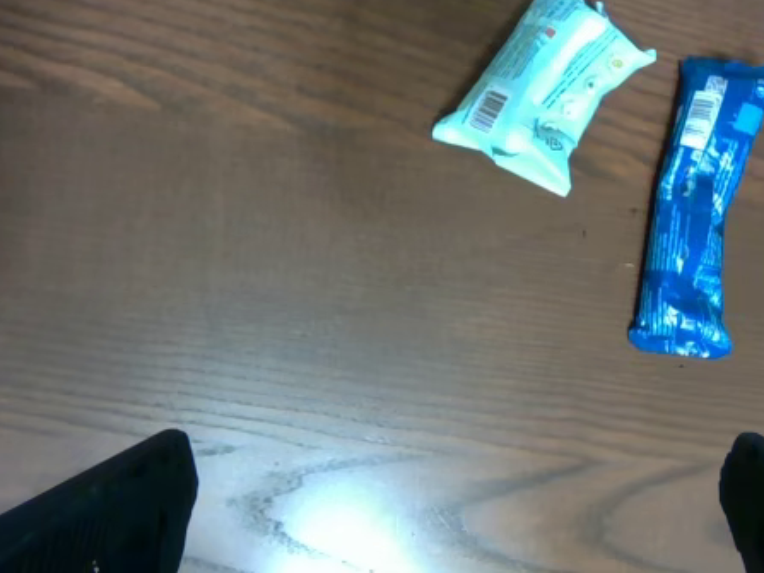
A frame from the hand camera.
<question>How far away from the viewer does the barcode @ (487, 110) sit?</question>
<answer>12.2 inches</answer>
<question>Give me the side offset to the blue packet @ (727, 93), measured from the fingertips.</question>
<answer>right by 6.6 inches</answer>
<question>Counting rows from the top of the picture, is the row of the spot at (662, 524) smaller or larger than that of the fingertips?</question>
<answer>larger</answer>
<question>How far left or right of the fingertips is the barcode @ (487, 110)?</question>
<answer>right by 0.7 inches</answer>
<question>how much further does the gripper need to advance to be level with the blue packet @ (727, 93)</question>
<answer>11.2 inches</answer>
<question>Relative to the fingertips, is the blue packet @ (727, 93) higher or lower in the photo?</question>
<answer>higher</answer>
